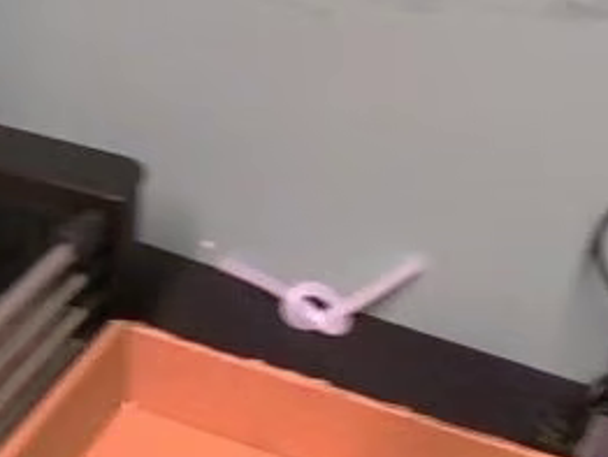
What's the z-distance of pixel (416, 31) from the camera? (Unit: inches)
14.1
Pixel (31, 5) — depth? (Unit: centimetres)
42.5
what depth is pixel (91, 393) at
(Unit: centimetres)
33.3
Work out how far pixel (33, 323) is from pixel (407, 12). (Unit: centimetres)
18.2
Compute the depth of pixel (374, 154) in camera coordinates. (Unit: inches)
15.4
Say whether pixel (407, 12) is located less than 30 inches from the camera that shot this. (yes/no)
yes
